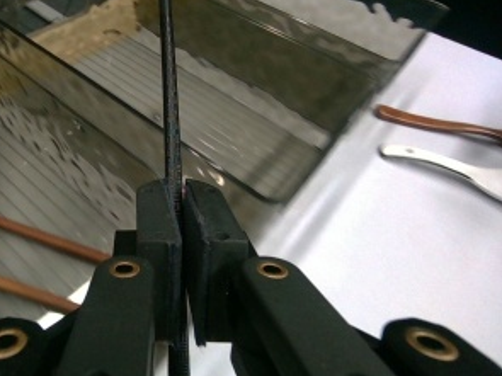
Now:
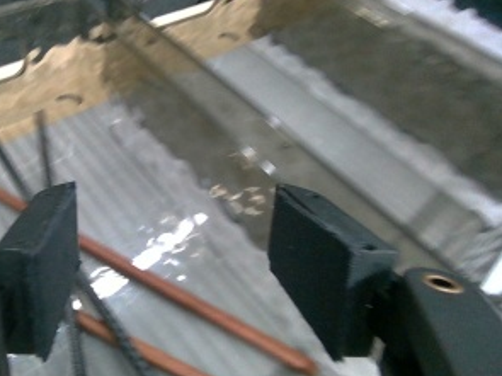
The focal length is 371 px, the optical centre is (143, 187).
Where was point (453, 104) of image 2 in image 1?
[284, 63]
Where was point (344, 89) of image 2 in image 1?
[209, 63]
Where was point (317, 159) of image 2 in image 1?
[134, 114]
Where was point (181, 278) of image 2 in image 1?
[61, 231]
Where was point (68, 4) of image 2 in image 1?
out of view
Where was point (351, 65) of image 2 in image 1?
[209, 42]
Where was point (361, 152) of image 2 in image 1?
[224, 113]
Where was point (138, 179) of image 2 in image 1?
[26, 160]
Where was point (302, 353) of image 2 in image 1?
hidden
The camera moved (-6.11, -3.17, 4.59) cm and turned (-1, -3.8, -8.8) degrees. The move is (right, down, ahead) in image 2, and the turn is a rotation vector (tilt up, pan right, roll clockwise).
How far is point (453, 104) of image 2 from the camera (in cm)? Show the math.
Match in image 1: (284, 63)
Lens distortion: small
With the camera's turn undone = (284, 63) rotated by (1, 3.8, 8.8) degrees = (332, 78)
Parallax in x = 332 - 453 = -121 px
Pixels from centre = 332 - 143 = 189 px
Depth = (focal length · move right - pixels from centre · move ahead) / parallax = (371 · (-6.11) - 189 · 4.59) / (-121) = (-2266.81 - 867.51) / (-121) = -3134.32 / (-121) = 25.9 cm
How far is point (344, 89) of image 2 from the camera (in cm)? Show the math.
Match in image 1: (209, 63)
Lens distortion: small
With the camera's turn undone = (209, 63) rotated by (1, 3.8, 8.8) degrees = (254, 67)
Parallax in x = 254 - 344 = -90 px
Pixels from centre = 254 - 143 = 111 px
Depth = (focal length · move right - pixels from centre · move ahead) / parallax = (371 · (-6.11) - 111 · 4.59) / (-90) = (-2266.81 - 509.49) / (-90) = -2776.3 / (-90) = 30.8 cm
